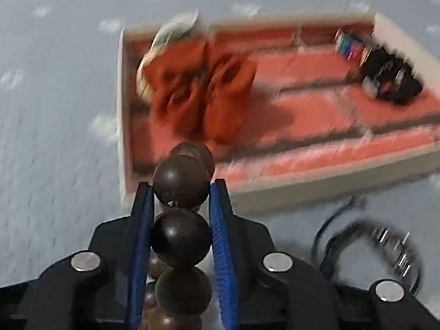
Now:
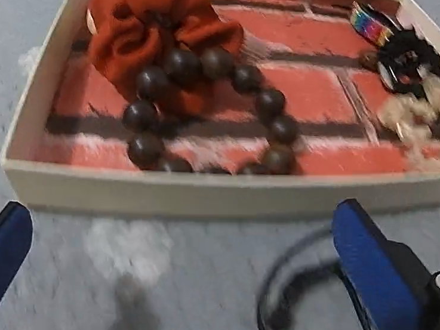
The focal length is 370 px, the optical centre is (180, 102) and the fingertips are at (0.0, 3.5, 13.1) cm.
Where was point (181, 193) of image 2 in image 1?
[246, 195]
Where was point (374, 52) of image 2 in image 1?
[358, 70]
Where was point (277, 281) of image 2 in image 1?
[320, 244]
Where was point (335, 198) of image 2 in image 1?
[347, 181]
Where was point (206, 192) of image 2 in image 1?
[261, 194]
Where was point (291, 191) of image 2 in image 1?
[317, 183]
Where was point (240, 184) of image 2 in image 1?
[282, 184]
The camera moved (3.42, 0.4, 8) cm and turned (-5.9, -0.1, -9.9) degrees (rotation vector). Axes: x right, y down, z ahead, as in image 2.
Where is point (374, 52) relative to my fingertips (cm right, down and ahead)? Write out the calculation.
In image 1: (358, 70)
Lens distortion: too large to triangulate
Depth ≈ 27.6 cm
Right of the camera ≈ 16.2 cm
Down from the camera ≈ -4.2 cm
From the fingertips = (right, down, depth) - fingertips = (16.2, -4.2, 27.6) - (0.0, 3.5, 13.1) = (16.2, -7.7, 14.5) cm
Would closing now pinch that exact spot? no
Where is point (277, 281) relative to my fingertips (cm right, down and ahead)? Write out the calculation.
In image 1: (320, 244)
Lens distortion: noticeable, but triangulation still works here
Without the rotation = (320, 244) rotated by (5.9, 0.1, 9.9) degrees = (293, 223)
Disparity in y = 223 - 281 = -58 px
Pixels from centre = 223 - 102 = 121 px
Depth = (focal length · move down - pixels from centre · move ahead) / disparity = (370 · 0.4 - 121 · 8) / (-58) = (148 - 968) / (-58) = -820 / (-58) = 14.1 cm
Right of the camera ≈ 4.1 cm
Down from the camera ≈ 7.7 cm
From the fingertips = (right, down, depth) - fingertips = (4.1, 7.7, 14.1) - (0.0, 3.5, 13.1) = (4.1, 4.2, 1.0) cm
Would closing now pinch that exact spot? no
